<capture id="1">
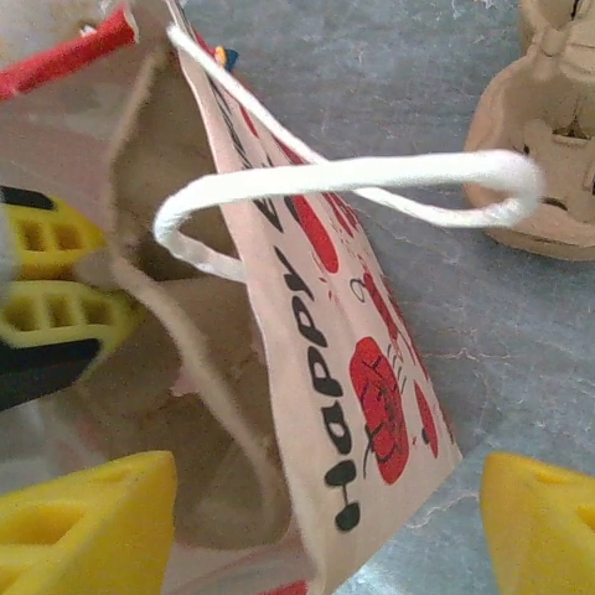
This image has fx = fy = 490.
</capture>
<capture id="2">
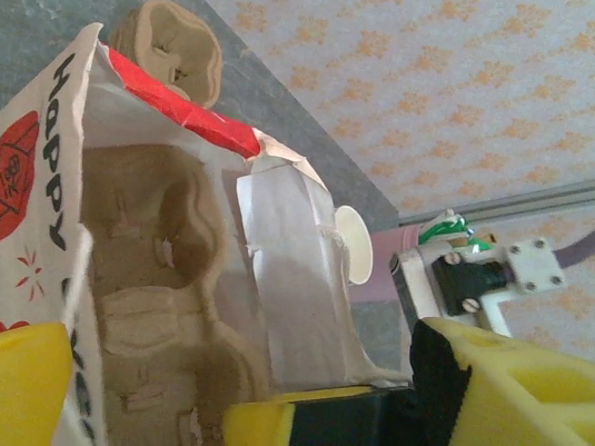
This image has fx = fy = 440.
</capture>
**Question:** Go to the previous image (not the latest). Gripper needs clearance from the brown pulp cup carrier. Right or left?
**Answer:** left

